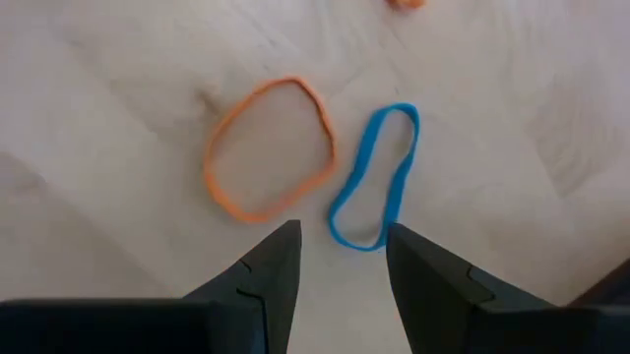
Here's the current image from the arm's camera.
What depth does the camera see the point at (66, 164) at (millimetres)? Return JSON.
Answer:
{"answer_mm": 130}
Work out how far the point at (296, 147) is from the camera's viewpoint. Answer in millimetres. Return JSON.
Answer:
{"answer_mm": 144}
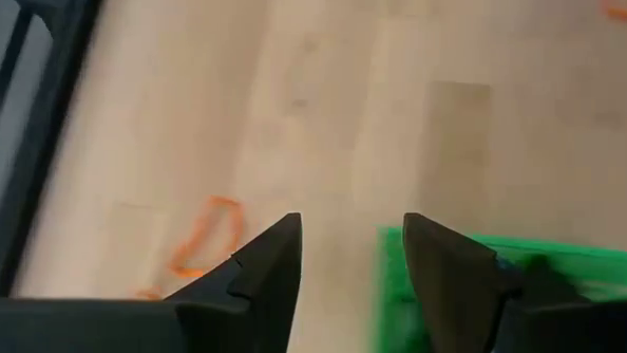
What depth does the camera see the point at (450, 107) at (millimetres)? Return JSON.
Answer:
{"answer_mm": 257}
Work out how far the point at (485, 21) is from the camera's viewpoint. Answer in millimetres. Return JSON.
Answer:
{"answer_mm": 265}
